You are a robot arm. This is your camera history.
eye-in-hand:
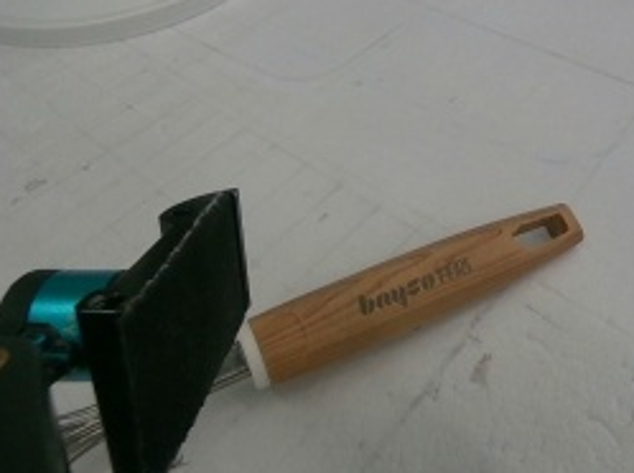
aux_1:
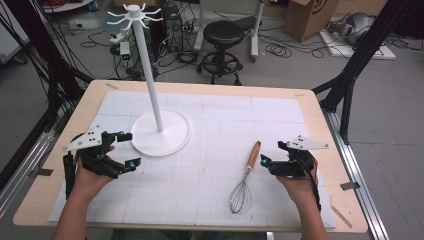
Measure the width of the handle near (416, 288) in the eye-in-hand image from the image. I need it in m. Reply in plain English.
0.022 metres wide.
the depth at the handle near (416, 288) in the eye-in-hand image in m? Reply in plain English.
Somewhere near 0.170 metres.
